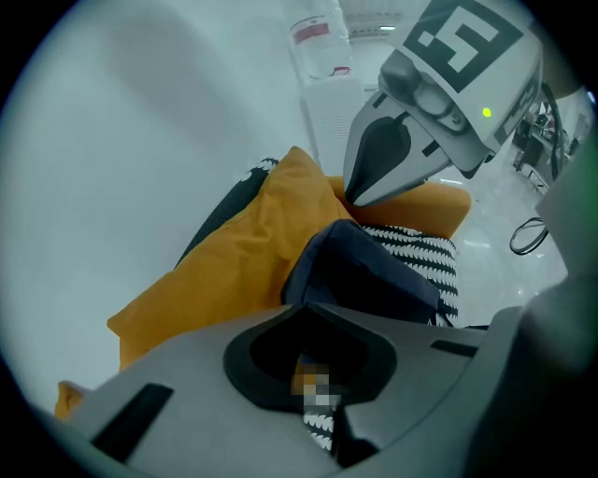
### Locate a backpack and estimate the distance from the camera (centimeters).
The camera can't see the backpack from here.

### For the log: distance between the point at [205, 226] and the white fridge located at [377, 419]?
I can't answer that: there isn't a white fridge in the photo.

### Give the pixel coordinates of an orange cushion.
[234, 261]

### I'd like the distance from the camera to the point at [231, 292].
13.7cm

